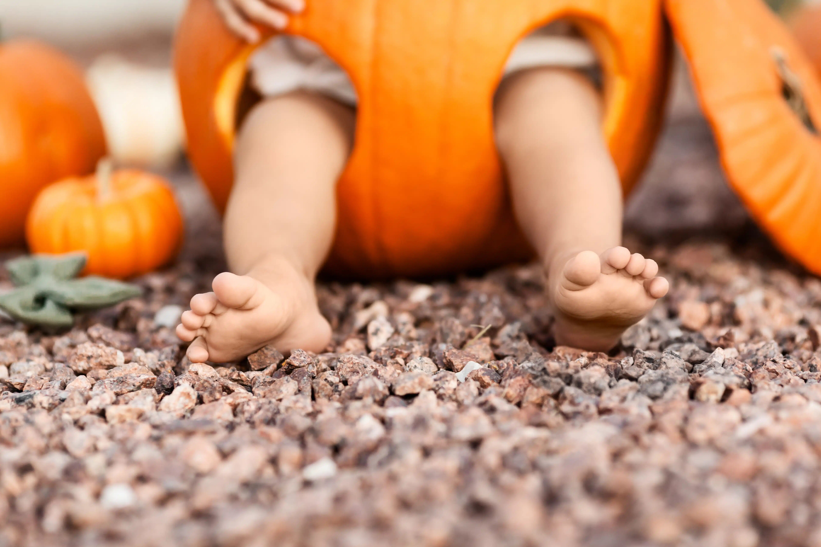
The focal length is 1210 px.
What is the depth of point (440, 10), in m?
0.749
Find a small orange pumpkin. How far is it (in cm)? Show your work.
Position in the image: (108, 221)
Edge pixels: (28, 217), (181, 225)
Size in the image = √((181 − 28)² + (225 − 217)²) = 153 px
True size ≈ 11.1 cm
Distance from the camera = focal length × true size / size in the image = 1210 × 11.1 / 153 = 87.8 cm
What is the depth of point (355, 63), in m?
0.759
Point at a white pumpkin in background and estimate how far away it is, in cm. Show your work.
Position in the image: (138, 111)
Edge pixels: (107, 55), (167, 167)
Size in the image = √((167 − 107)² + (167 − 55)²) = 127 px
True size ≈ 13.9 cm
Distance from the camera = focal length × true size / size in the image = 1210 × 13.9 / 127 = 132.4 cm
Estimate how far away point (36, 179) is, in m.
0.961
